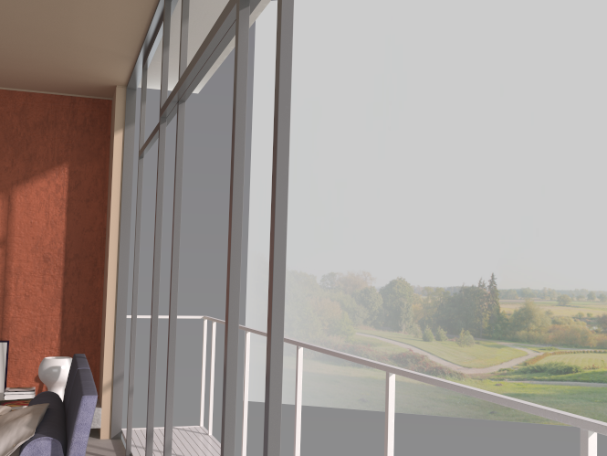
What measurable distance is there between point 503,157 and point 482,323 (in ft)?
15.7

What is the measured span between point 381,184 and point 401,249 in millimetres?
2078

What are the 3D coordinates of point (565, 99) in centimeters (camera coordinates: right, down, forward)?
(735, -361, 2226)

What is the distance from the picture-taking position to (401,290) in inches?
935

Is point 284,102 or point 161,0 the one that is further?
point 161,0

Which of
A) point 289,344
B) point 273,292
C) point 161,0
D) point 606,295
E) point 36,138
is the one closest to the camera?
point 273,292

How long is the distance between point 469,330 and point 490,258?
2.15m

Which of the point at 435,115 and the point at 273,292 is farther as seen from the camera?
the point at 435,115

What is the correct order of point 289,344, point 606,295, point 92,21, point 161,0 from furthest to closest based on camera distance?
point 289,344 > point 606,295 > point 92,21 > point 161,0

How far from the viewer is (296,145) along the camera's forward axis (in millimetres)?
25400

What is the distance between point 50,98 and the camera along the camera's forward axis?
310 inches

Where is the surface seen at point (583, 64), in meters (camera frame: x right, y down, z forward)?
(7.83, -4.57, 22.14)

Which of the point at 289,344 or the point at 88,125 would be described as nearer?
the point at 88,125

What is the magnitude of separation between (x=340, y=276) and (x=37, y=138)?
17235 mm

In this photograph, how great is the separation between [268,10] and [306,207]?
6.55 m

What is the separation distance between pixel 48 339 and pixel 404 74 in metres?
18.2

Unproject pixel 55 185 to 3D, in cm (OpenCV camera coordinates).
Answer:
(-234, -40, 784)

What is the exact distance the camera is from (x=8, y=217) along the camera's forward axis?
25.3 feet

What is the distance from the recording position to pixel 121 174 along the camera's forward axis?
7.45 m

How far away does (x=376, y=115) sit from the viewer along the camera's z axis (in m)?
24.4

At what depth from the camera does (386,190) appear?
24.1 meters

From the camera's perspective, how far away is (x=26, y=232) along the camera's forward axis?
775 cm

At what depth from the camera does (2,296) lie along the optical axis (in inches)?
301
